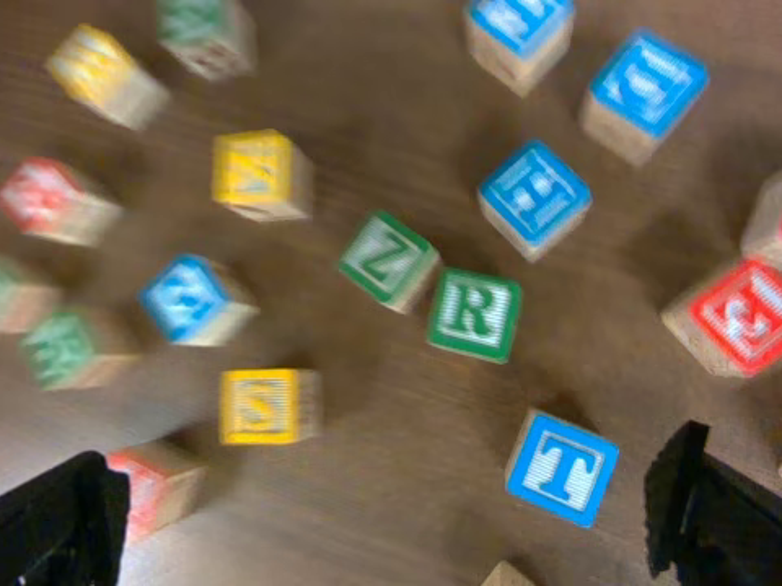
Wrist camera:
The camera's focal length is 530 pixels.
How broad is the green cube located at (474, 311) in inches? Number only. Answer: 1.3
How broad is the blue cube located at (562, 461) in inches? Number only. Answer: 1.3
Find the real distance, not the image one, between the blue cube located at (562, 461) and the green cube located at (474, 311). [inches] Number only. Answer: 2.4
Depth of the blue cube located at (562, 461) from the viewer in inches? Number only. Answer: 7.4
